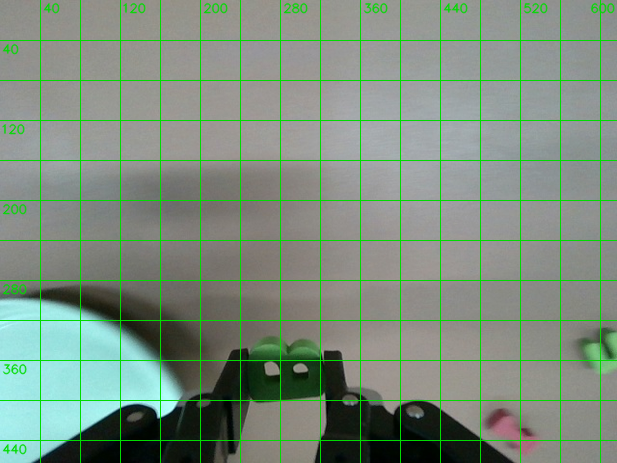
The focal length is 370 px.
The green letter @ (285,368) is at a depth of 14.3 cm.
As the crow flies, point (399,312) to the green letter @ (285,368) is 11.4 cm.
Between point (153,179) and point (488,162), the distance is 19.7 cm.
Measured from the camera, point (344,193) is 22.1 cm away.
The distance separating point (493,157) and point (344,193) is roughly 9.0 cm.
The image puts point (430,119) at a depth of 21.4 cm.
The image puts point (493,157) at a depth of 21.9 cm.
